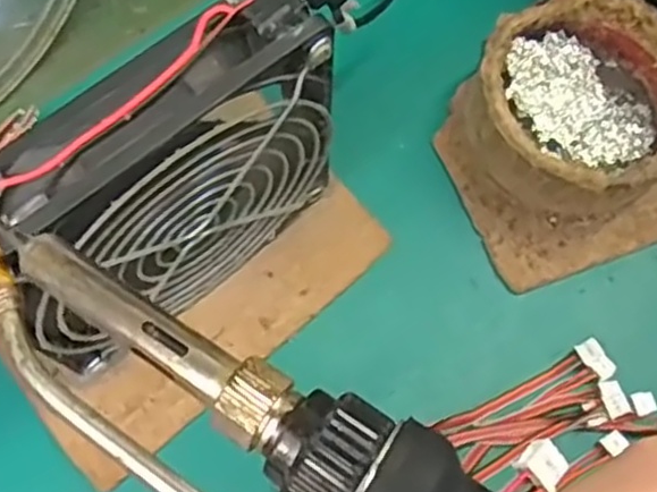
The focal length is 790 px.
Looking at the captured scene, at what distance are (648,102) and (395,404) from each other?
0.168 metres

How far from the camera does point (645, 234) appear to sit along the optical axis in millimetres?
320

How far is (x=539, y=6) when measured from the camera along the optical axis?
0.312m

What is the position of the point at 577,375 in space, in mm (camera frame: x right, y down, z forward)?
(93, 48, 299)

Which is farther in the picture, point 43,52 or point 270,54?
point 43,52

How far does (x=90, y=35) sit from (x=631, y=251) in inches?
9.77

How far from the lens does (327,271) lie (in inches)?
12.32

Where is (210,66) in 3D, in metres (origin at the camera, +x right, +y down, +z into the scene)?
(-0.032, -0.049, 0.211)

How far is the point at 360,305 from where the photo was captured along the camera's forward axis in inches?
12.27

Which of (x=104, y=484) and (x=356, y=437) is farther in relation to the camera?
(x=104, y=484)

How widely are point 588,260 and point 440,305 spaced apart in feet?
0.203

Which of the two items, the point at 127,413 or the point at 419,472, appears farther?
the point at 127,413

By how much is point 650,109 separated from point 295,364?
7.24 inches

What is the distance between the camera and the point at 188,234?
0.818ft

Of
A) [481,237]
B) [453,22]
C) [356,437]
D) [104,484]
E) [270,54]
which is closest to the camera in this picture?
[356,437]

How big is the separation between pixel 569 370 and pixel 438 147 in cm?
10.2

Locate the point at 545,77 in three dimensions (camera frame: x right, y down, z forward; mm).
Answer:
(91, -70, 327)

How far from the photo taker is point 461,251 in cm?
31.6

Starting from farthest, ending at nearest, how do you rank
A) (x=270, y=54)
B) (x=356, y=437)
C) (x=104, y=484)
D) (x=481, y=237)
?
(x=481, y=237), (x=104, y=484), (x=270, y=54), (x=356, y=437)

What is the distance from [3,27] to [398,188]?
17.6cm

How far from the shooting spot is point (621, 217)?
1.057 feet

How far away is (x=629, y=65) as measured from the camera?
33.6 cm

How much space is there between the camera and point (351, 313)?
31.0 centimetres
